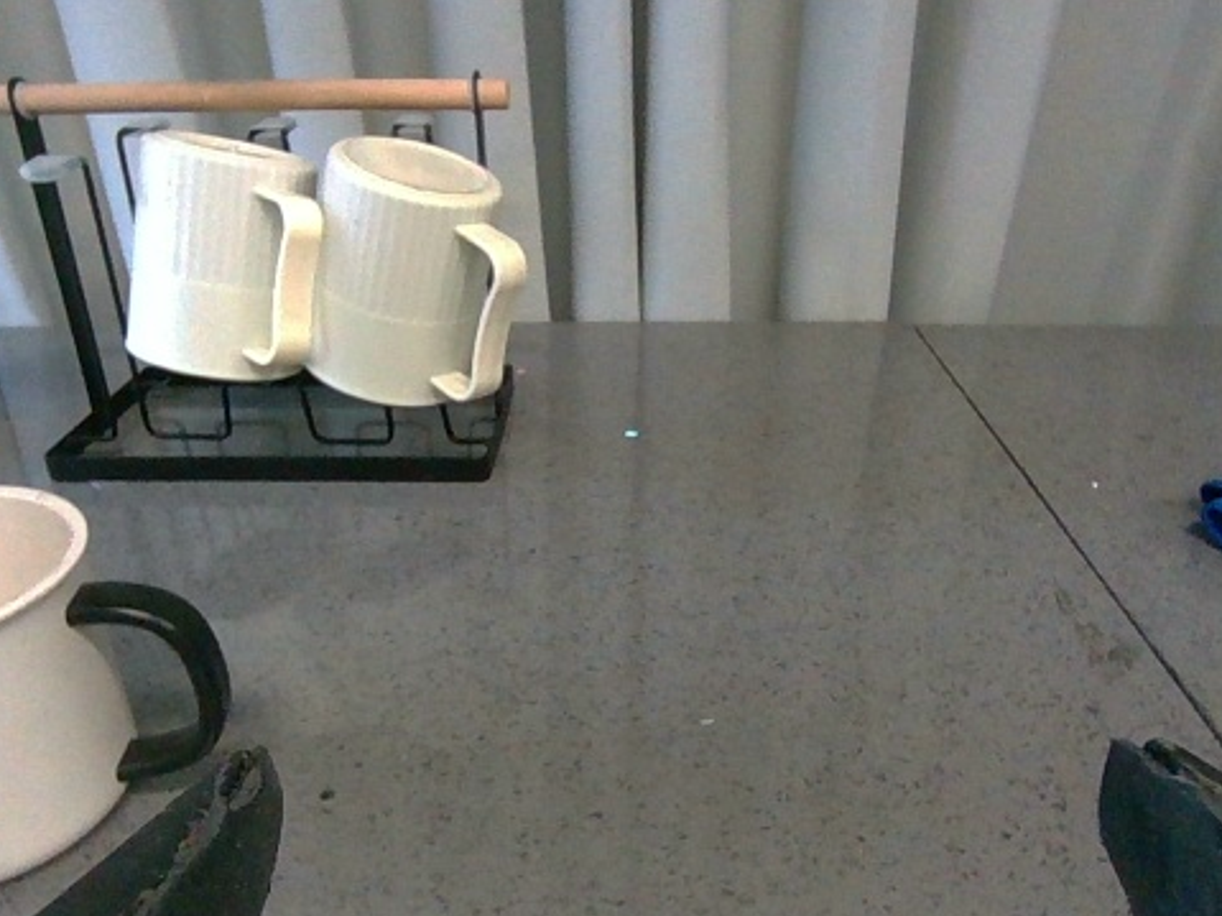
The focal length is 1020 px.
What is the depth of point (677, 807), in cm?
31.1
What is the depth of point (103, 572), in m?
0.435
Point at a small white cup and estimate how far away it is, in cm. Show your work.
Pixel: (205, 304)
Endpoints: (210, 377), (229, 140)
Size in pixels = sqrt((229 - 210)^2 + (377 - 140)^2) = 238 px
Actual size: about 10.2 cm
Distance = focal length * actual size / size in pixels = 1020 * 10.2 / 238 = 43.7 cm
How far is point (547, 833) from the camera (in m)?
0.303
